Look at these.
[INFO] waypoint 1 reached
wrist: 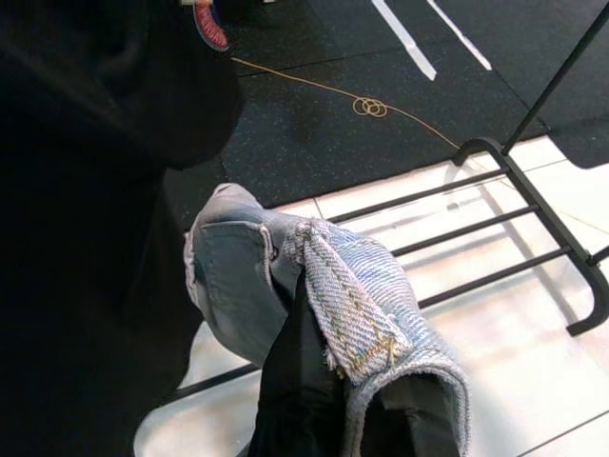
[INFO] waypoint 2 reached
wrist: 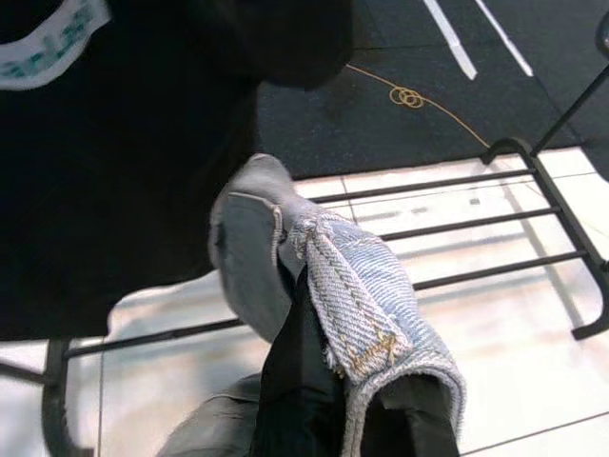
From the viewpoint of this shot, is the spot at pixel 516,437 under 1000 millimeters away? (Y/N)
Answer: Y
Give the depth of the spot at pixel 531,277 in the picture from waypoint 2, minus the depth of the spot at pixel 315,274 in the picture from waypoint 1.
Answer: 848 millimeters
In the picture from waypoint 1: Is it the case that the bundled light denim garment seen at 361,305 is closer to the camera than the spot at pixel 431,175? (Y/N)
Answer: Y
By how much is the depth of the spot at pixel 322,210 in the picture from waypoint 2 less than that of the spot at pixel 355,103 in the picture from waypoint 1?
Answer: 1002 millimeters
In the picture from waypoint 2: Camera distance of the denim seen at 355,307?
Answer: 65 millimeters
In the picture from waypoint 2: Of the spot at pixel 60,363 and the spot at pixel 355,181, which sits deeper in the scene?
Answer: the spot at pixel 355,181
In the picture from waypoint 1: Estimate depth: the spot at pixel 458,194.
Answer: 1002 millimeters
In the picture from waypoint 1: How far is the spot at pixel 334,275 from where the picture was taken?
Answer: 72 millimeters
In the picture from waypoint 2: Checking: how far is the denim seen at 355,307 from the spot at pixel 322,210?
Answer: 47 millimeters
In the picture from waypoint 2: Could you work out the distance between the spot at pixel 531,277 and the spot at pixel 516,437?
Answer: 364 millimeters
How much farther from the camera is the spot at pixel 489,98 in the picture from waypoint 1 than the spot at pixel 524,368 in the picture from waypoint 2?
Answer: 363 millimeters
